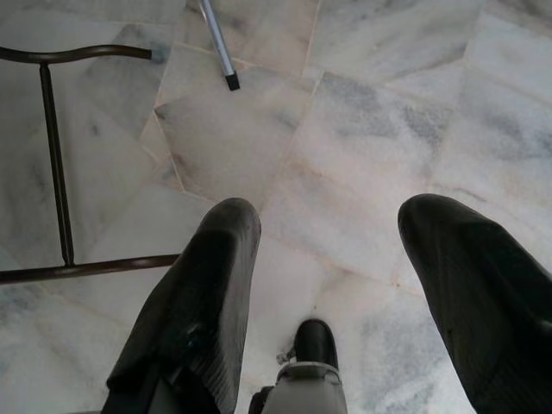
- Which is nearest the camera out of the spot at <114, 122> and the spot at <511, 133>?
- the spot at <511, 133>
- How far off is the spot at <72, 299> from whoever took this picture? Round it.
- 26 inches
- Which of the two, the spot at <286, 32> or the spot at <325, 300>, is further from the camera?
- the spot at <286, 32>
- Can you tell if the spot at <137, 17> is more than 20 inches away from the camera?
- yes
- Estimate the distance that separates the spot at <286, 32> and the spot at <137, 17>. Round it.
- 14 inches
- need distance the spot at <371, 372> to the spot at <114, 122>
Round it.
- 27 inches
- How far back from the lens is the spot at <371, 372>? Round it.
- 23 inches
